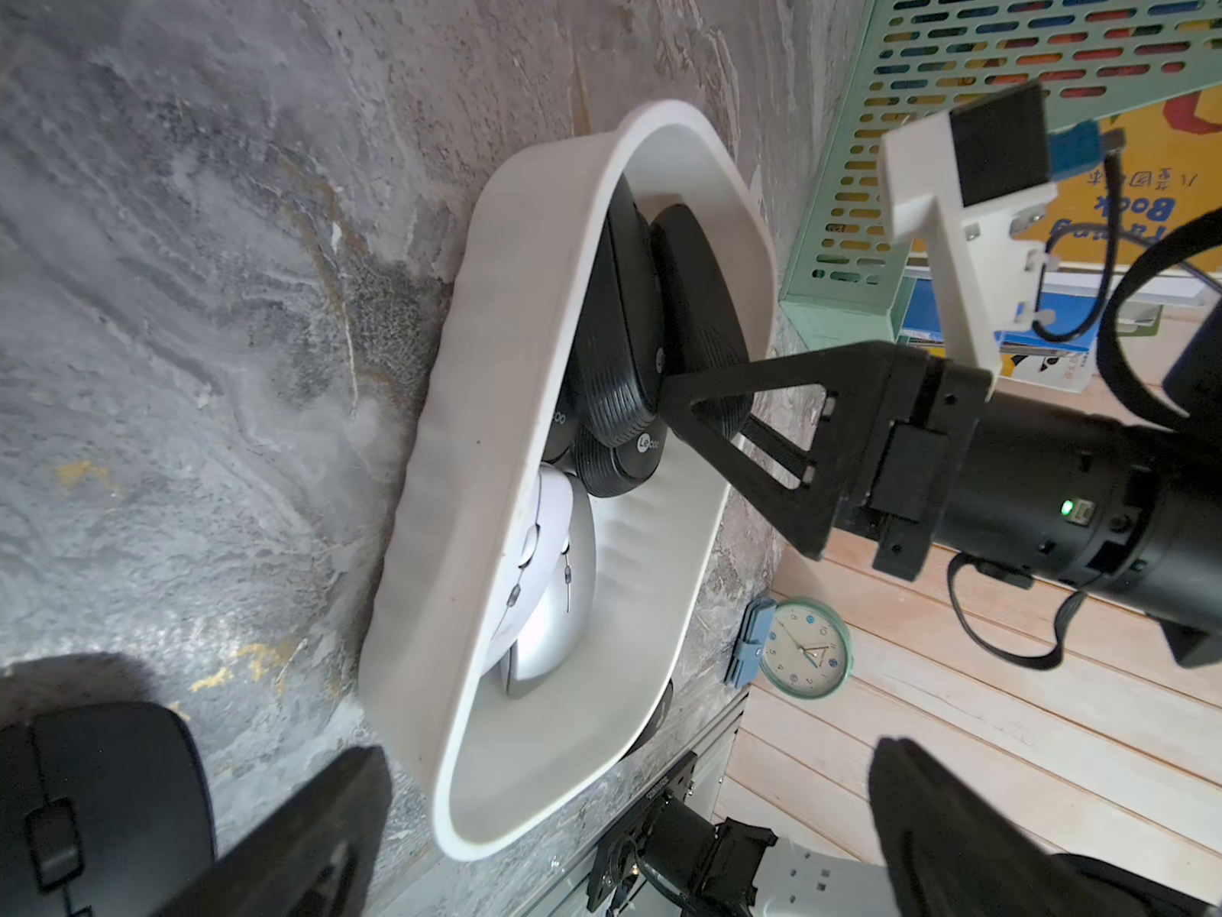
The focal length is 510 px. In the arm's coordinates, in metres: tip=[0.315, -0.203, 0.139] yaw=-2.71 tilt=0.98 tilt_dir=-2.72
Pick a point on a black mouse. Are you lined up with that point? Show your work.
Black mouse: pixel (63, 819)
Going straight down, the gripper lands at: (291, 535)
Error right in the image ~ -0.065 m
Error up in the image ~ -0.029 m
Image right, in the arm's axes = (cos(yaw), sin(yaw)) = (cos(-2.71), sin(-2.71)) = (-0.908, -0.418)
Image up, in the arm's axes = (-sin(yaw), cos(yaw)) = (0.418, -0.908)
Move = error right * image right + error up * image up = -0.065 * (-0.908, -0.418) + (-0.029) * (0.418, -0.908) = (0.047, 0.054) m
New position = tip + move = (0.315, -0.203) + (0.047, 0.054) = (0.362, -0.149) m
Length of the move = sqrt(0.047**2 + 0.054**2) = 0.072 m
Lined up (within 0.02 m)? 0.072 >= 0.02, so no
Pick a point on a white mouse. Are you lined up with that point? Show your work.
White mouse: pixel (537, 565)
Going straight down, the gripper lands at: (291, 535)
Error right in the image ~ 0.055 m
Error up in the image ~ -0.026 m
Image right, in the arm's axes = (cos(yaw), sin(yaw)) = (cos(-2.71), sin(-2.71)) = (-0.908, -0.418)
Image up, in the arm's axes = (-sin(yaw), cos(yaw)) = (0.418, -0.908)
Move = error right * image right + error up * image up = 0.055 * (-0.908, -0.418) + (-0.026) * (0.418, -0.908) = (-0.061, 0.001) m
New position = tip + move = (0.315, -0.203) + (-0.061, 0.001) = (0.254, -0.202) m
Length of the move = sqrt((-0.061)**2 + 0.001**2) = 0.061 m
Lined up (within 0.02 m)? 0.061 >= 0.02, so no
